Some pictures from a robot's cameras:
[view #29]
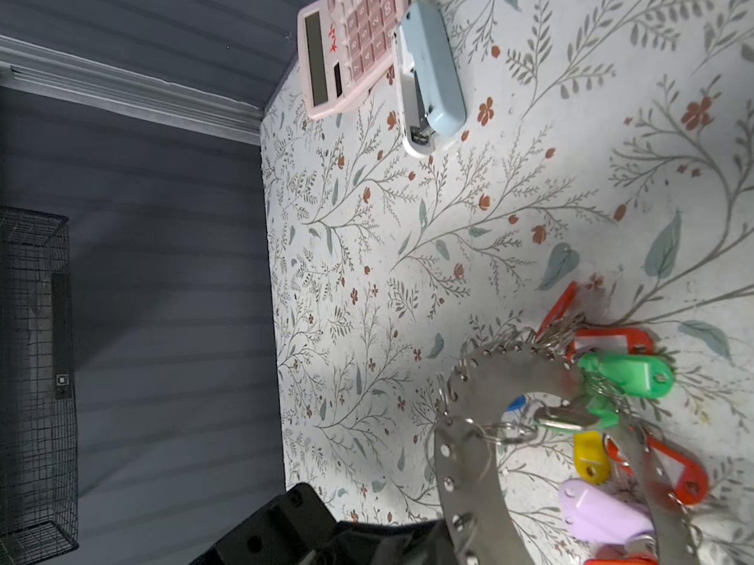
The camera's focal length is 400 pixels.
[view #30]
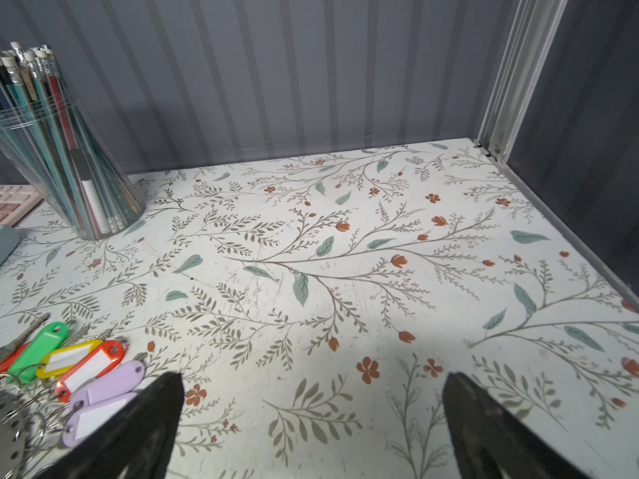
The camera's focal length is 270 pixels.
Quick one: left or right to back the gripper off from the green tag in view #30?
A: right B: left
A
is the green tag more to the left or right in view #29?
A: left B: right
B
